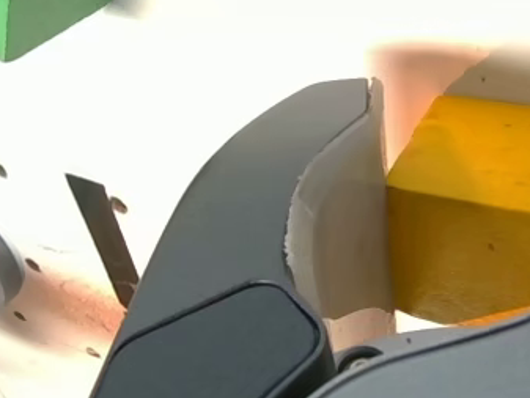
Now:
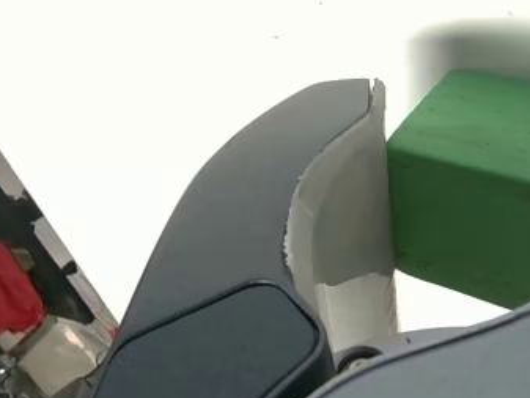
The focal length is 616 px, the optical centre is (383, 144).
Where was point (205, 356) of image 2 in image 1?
on the gripper
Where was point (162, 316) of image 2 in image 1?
on the gripper
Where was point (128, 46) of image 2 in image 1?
out of view
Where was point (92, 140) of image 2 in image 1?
out of view
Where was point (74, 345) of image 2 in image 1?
out of view
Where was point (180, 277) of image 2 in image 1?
on the gripper
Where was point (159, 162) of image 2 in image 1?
out of view
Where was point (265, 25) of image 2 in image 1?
out of view
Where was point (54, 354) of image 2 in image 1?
out of view
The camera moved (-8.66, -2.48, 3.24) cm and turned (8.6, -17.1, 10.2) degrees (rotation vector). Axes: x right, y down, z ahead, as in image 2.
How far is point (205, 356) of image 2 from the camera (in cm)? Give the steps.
Same point in image 1: it moves with the camera, so can't triangulate
Depth: about 6.7 cm
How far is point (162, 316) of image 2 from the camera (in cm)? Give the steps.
Same point in image 1: it moves with the camera, so can't triangulate
Depth: about 7.2 cm
